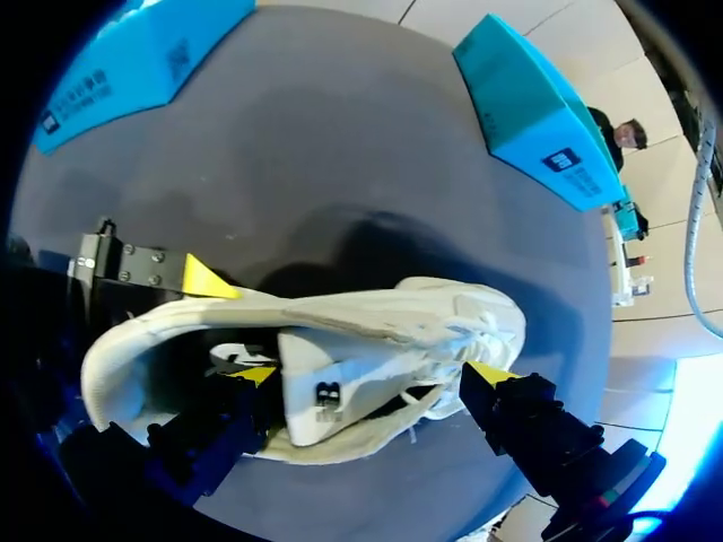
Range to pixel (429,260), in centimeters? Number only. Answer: 21.3
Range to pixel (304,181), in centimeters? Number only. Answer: 17.7
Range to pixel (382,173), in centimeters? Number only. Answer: 20.5
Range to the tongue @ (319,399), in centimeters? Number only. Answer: 7.7
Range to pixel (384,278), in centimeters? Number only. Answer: 19.5
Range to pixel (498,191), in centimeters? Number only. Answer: 26.8
